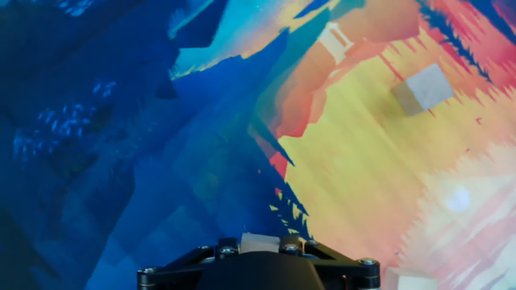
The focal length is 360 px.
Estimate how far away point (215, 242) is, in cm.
30.5
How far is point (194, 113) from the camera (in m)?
0.310
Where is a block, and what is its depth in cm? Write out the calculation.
Location: (425, 89)
Edges: (413, 75), (432, 107)
Size in the image = sqrt((432 - 413)^2 + (107 - 75)^2) = 37 px
Physical size ≈ 2.9 cm
Distance = focal length * physical size / size in the image = 360 * 2.9 / 37 = 28.2 cm
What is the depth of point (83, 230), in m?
0.303
